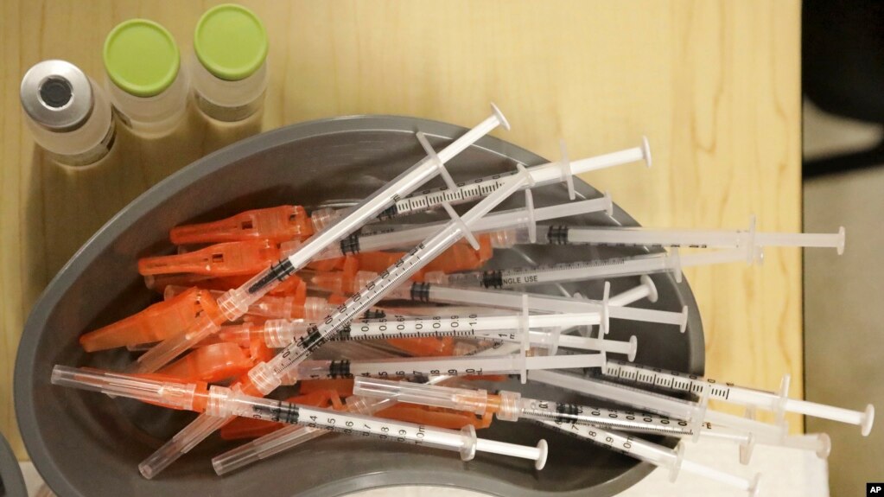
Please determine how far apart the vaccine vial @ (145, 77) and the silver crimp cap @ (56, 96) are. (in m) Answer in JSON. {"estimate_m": 0.027}
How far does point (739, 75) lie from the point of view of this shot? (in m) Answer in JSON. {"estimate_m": 0.369}
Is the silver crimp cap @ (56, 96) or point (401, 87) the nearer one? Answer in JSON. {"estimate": "silver crimp cap @ (56, 96)"}
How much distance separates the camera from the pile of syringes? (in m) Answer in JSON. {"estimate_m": 0.331}
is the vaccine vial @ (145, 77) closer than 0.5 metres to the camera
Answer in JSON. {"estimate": true}
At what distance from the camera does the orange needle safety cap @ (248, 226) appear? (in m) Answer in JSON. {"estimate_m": 0.329}
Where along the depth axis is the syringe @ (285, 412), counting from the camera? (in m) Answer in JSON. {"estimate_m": 0.325}
